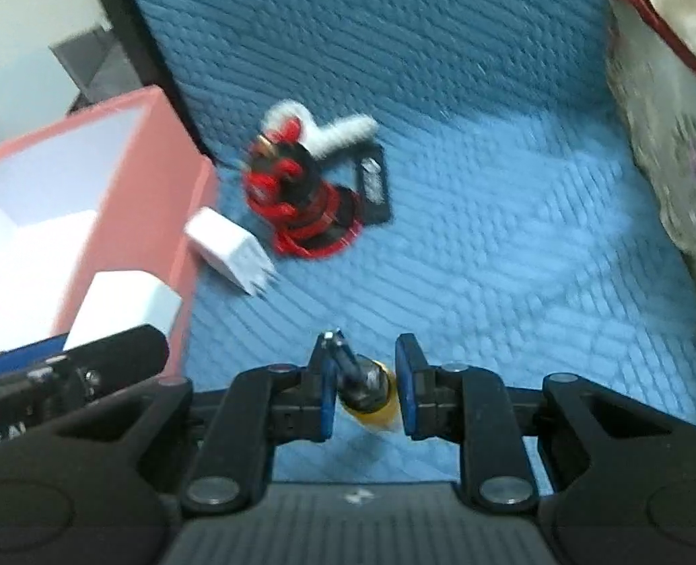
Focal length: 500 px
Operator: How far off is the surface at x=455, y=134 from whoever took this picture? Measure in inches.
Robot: About 15.7 in from the camera.
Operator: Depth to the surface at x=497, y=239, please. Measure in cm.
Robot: Maybe 33.4 cm.
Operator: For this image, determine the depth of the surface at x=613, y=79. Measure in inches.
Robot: Estimated at 13.4 in.
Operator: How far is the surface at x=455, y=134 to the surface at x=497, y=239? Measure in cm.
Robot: Roughly 11.6 cm.
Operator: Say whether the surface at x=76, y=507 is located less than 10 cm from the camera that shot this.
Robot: Yes
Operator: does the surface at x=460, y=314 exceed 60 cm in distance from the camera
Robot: No
